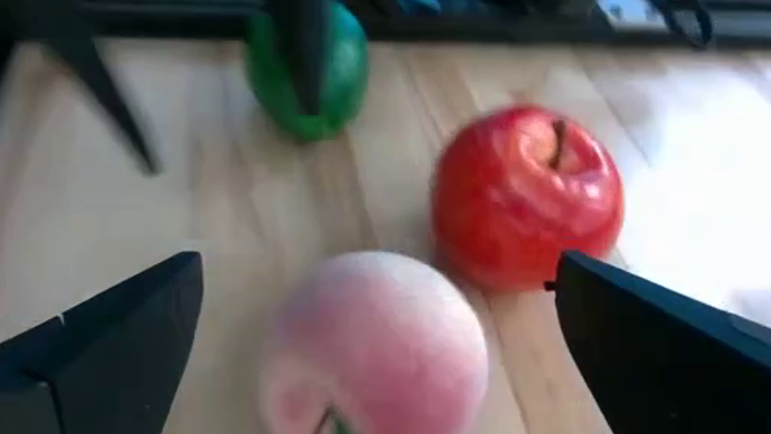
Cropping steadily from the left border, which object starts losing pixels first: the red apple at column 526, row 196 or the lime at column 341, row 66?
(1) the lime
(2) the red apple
1

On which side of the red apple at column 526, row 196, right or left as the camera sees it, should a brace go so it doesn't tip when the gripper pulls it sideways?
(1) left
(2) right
1

